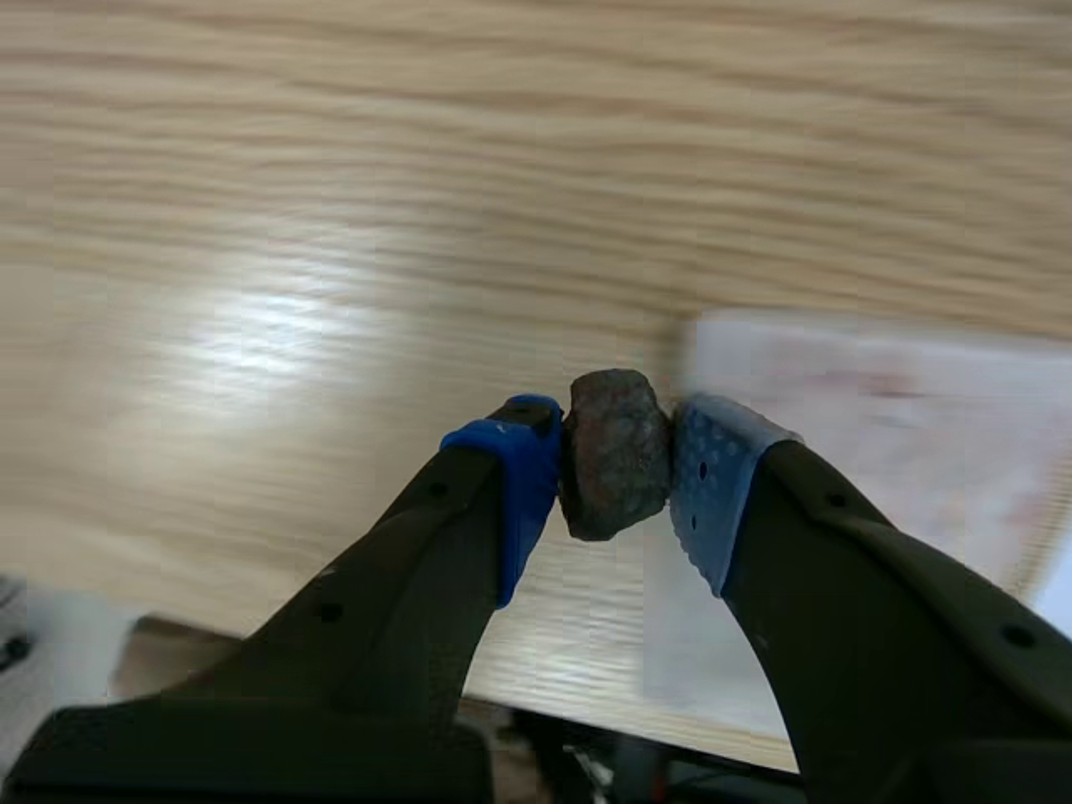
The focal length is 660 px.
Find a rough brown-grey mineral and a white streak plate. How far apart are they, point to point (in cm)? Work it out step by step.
Rough brown-grey mineral: pixel (613, 453), depth ~ 12.6 cm
White streak plate: pixel (890, 438), depth ~ 10.7 cm
Offset across the image ~ 4.3 cm
Depth offset = 12.6 - 10.7 = 1.9 cm
Total distance = sqrt(offset across the image**2 + depth offset**2) = sqrt(4.3**2 + 1.9**2) = 4.7 cm
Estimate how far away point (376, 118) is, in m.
0.11
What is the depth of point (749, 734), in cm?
17.1
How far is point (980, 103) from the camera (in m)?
0.09
